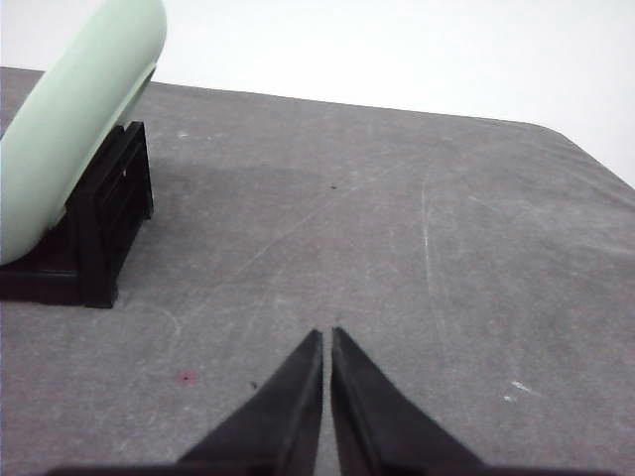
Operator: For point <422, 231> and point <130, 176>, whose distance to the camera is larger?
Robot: point <422, 231>
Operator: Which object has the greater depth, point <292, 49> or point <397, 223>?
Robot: point <292, 49>
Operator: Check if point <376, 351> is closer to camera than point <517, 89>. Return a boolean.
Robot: True
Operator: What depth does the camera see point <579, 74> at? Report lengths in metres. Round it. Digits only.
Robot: 0.67
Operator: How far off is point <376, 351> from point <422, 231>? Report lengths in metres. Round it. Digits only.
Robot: 0.16
